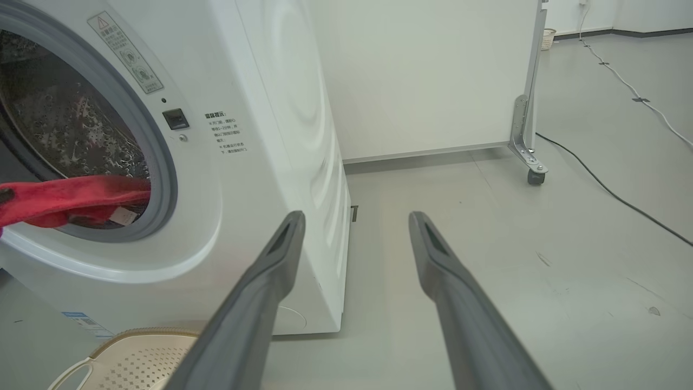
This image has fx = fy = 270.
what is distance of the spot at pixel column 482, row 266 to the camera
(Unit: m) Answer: That's 0.599 m.
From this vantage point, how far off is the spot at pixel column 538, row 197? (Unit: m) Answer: The spot at pixel column 538, row 197 sits about 0.739 m away.
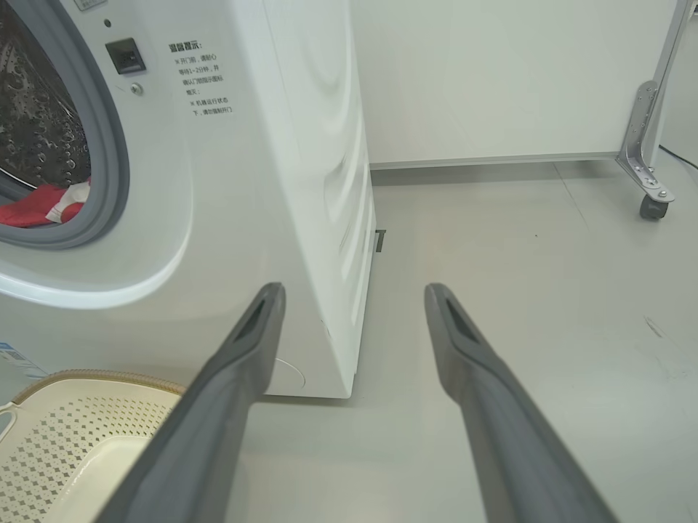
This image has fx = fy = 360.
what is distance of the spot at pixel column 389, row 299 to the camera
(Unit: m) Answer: That's 0.666 m.
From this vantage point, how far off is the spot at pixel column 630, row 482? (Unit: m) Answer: The spot at pixel column 630, row 482 sits about 0.382 m away.
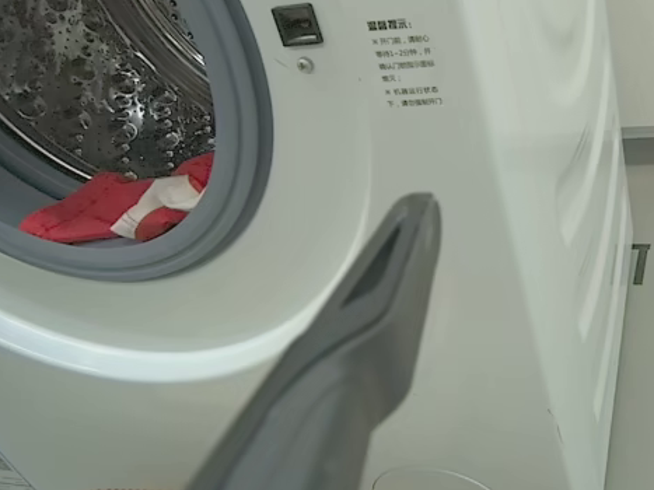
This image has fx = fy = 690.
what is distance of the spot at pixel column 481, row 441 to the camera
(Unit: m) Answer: That's 0.463 m.
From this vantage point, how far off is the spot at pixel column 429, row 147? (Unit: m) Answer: The spot at pixel column 429, row 147 sits about 0.338 m away.
